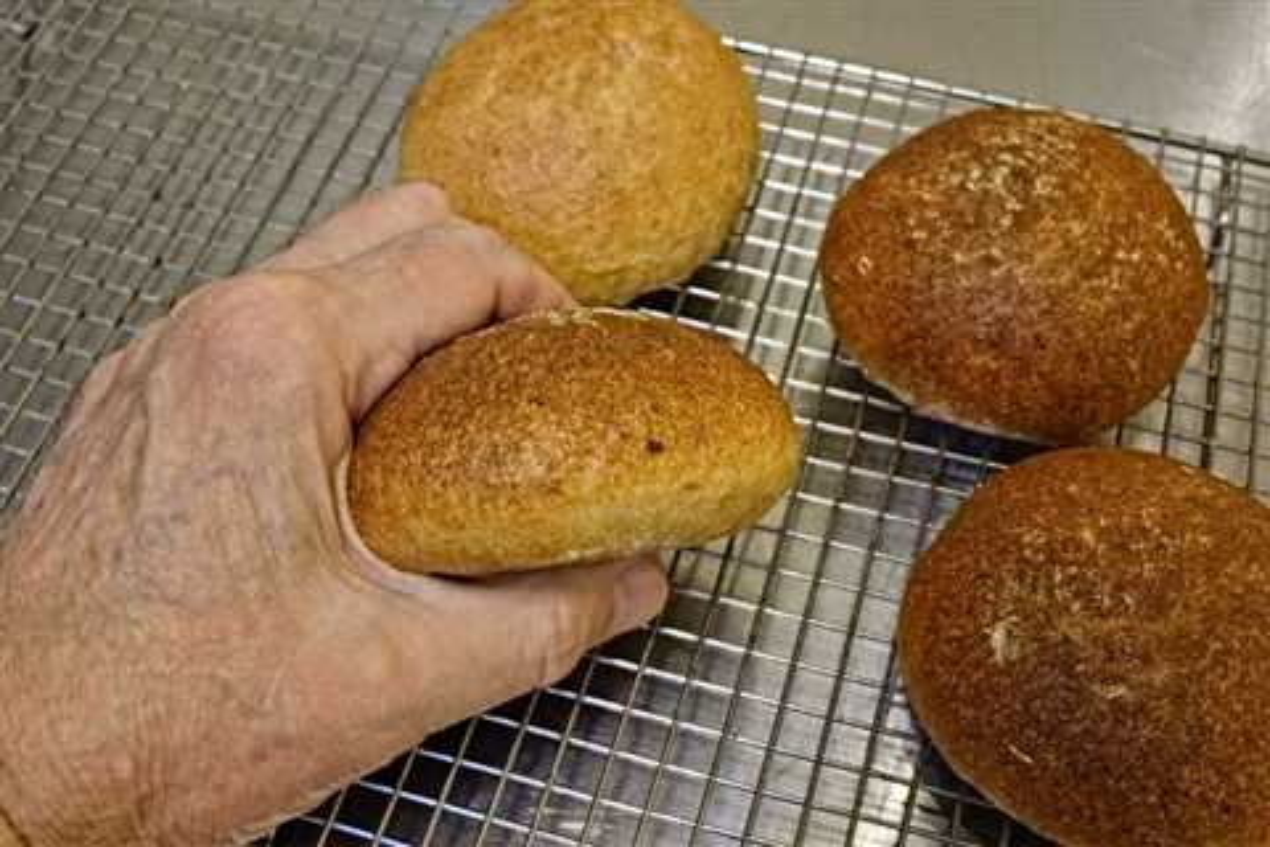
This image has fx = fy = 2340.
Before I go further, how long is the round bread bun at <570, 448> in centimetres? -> 9.8cm
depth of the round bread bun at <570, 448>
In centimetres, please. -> 51.2cm
